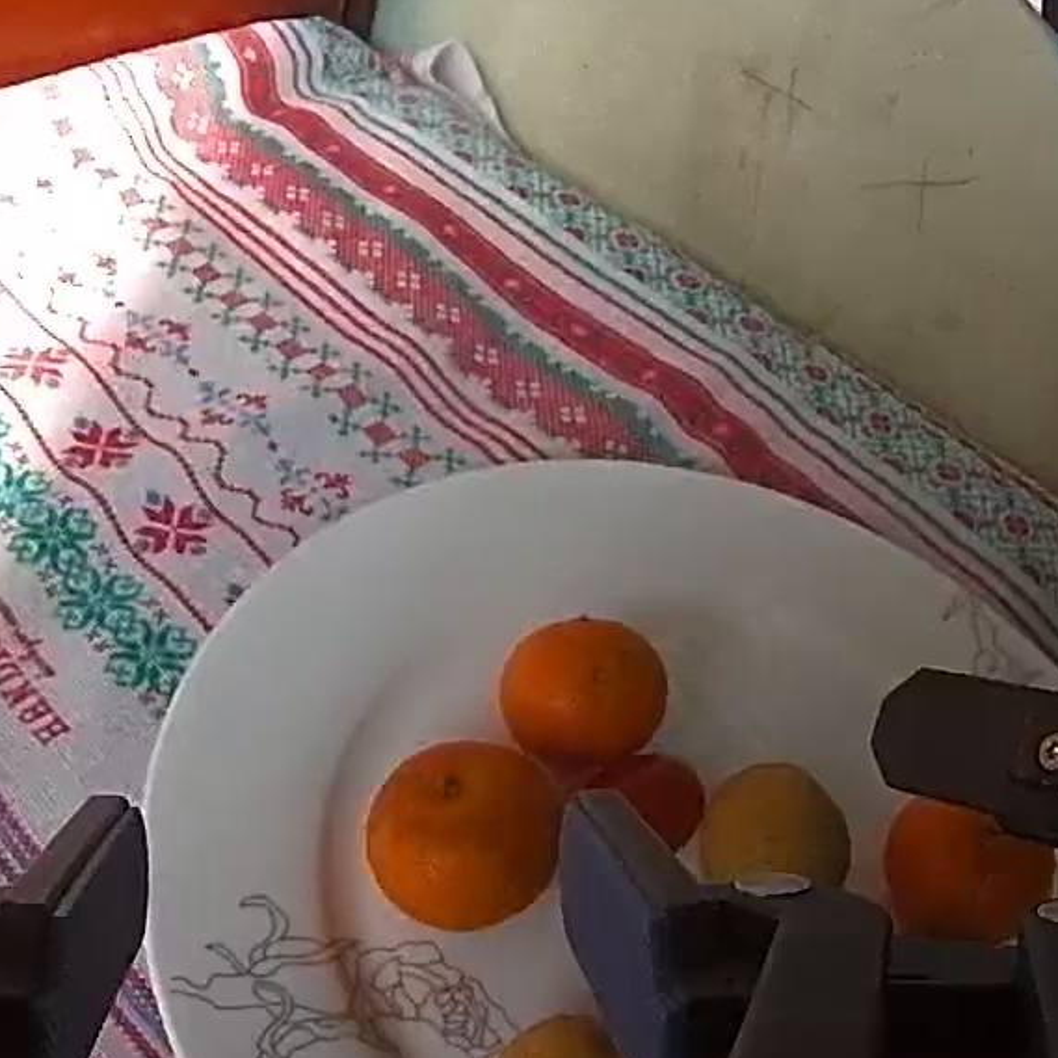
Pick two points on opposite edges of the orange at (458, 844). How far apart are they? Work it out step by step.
True span ≈ 3.2 cm
Edge pixels: (446, 933), (474, 741)
Span in the image = √((474 - 446)² + (933 - 741)²) = 194 px
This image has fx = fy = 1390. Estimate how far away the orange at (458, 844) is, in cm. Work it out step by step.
Distance from the camera = focal length · true span / span in the image = 1390 · 3.2 / 194 = 22.9 cm
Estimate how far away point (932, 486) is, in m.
0.321
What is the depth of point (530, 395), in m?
0.332
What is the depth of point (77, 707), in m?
0.245
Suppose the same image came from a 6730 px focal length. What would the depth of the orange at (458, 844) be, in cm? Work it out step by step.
Distance from the camera = focal length · true span / span in the image = 6730 · 3.2 / 194 = 111.0 cm
